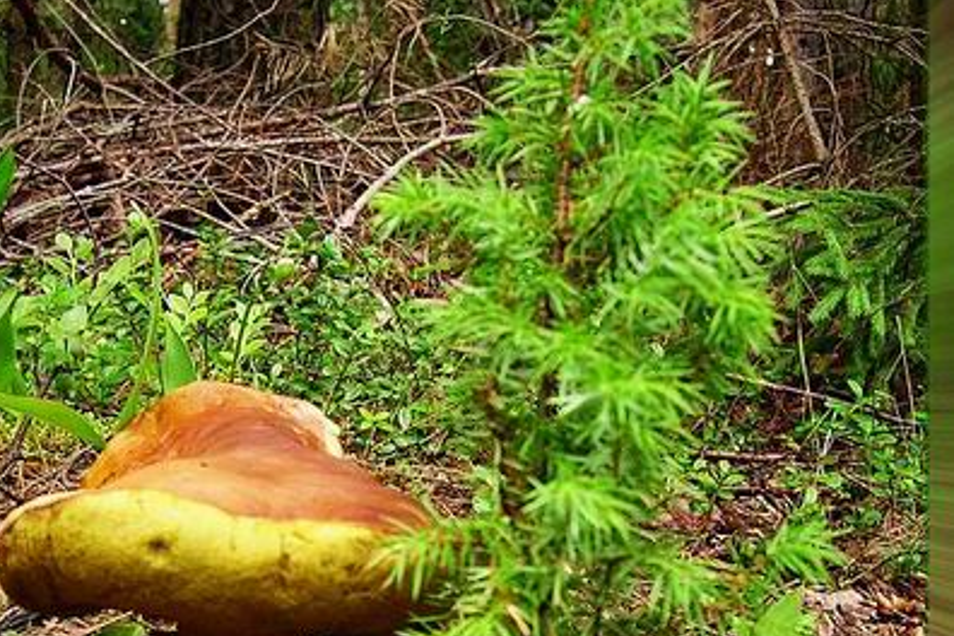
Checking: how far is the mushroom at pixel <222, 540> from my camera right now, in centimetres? 62.1 centimetres
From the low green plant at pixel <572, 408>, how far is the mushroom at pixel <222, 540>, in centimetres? 13.8 centimetres
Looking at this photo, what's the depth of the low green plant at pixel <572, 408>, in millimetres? 567 millimetres
